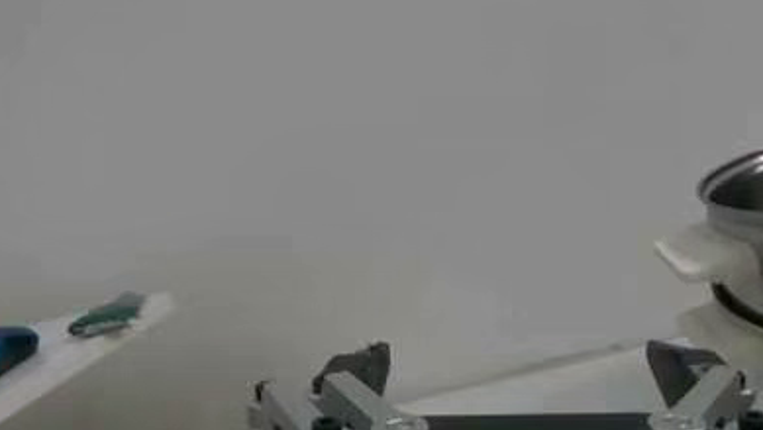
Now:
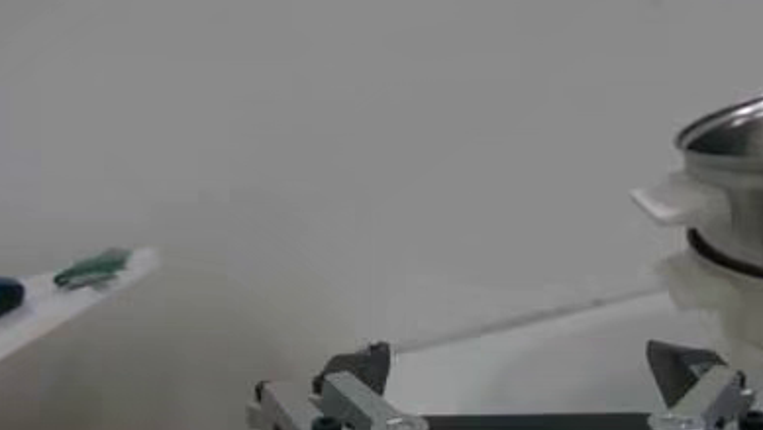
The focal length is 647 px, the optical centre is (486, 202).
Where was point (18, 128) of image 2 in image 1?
[38, 174]
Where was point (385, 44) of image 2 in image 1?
[402, 89]
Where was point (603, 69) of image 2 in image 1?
[620, 113]
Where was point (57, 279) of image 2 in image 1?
[72, 329]
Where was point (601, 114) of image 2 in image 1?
[619, 158]
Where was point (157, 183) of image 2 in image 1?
[174, 228]
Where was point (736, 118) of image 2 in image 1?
[759, 164]
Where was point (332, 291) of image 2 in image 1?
[347, 337]
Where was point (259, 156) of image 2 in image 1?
[276, 200]
